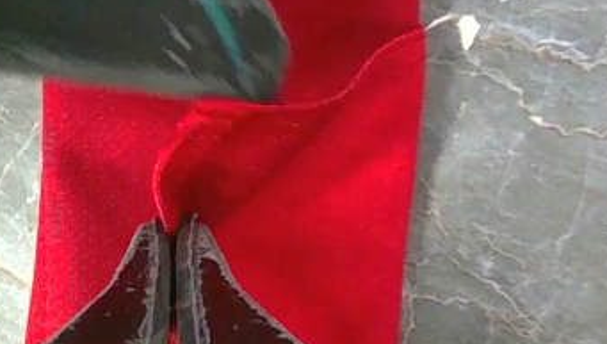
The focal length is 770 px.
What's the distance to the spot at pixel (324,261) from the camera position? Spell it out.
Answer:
Eight inches.
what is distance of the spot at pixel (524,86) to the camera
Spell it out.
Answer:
Seven inches.
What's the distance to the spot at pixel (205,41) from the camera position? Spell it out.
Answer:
Five inches.
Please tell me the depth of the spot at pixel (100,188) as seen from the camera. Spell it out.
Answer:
Eight inches.
